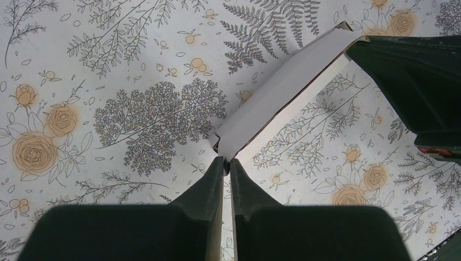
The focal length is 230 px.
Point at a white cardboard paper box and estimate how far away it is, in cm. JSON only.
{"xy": [309, 70], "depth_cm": 15.4}
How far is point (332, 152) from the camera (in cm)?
25.5
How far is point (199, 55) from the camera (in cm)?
23.5
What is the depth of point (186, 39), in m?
0.23
